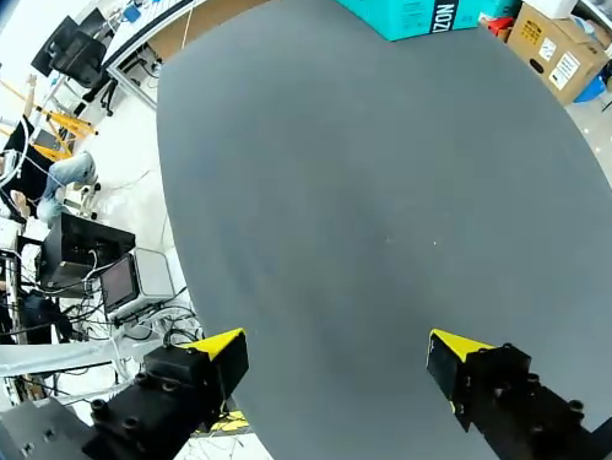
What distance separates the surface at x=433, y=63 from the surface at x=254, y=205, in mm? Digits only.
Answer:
364
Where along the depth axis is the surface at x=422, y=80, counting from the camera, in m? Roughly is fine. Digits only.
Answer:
0.32
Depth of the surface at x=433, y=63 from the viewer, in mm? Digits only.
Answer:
321
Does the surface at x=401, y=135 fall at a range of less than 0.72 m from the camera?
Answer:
Yes.
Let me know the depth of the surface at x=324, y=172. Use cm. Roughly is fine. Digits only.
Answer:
32
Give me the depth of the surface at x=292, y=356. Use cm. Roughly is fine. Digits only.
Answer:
28
